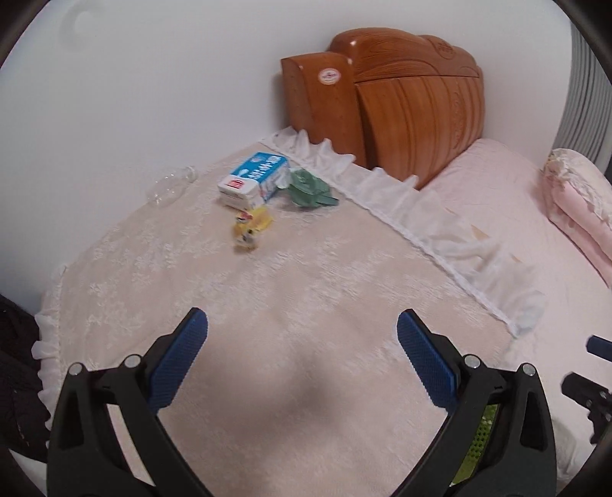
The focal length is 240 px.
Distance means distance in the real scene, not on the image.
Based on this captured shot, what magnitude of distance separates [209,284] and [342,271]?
161mm

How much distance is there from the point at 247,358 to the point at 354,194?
0.866ft

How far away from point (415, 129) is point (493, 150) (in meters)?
0.988

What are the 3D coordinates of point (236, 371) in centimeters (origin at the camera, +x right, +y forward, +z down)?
(-6.3, 20.2, 11.9)

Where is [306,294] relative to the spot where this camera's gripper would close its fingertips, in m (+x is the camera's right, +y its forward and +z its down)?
(0.005, 0.119, 0.013)

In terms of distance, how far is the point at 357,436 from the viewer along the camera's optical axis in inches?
5.91

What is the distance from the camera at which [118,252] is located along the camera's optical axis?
1.080 feet

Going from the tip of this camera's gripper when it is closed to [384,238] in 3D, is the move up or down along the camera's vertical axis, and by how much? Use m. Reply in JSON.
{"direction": "up", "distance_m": 0.048}

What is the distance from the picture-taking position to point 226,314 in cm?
24.4

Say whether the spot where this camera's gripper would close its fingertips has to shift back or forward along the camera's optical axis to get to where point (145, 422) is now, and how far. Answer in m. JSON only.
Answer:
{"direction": "back", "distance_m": 0.092}

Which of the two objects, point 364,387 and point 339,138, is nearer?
point 364,387

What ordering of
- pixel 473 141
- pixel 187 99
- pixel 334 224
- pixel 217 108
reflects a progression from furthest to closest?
pixel 473 141 > pixel 217 108 > pixel 187 99 > pixel 334 224

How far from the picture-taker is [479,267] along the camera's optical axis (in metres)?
0.220

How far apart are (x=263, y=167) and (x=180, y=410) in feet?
1.125

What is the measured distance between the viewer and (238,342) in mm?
222

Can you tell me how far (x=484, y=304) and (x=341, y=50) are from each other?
1.830ft

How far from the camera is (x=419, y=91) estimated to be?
537mm

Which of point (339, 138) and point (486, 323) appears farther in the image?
point (339, 138)

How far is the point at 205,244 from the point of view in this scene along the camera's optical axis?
316 mm

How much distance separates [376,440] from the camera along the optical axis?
14.4 cm

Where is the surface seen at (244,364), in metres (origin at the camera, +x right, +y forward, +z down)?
(-0.056, 0.206, 0.113)

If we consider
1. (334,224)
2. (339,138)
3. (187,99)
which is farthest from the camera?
(339,138)

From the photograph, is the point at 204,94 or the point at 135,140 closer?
the point at 135,140

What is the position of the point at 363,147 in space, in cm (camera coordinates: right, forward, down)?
(15.2, 52.9, -25.0)

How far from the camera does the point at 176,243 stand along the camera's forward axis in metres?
0.325

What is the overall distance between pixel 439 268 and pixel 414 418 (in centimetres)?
16.7

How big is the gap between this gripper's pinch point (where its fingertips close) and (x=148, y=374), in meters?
0.088
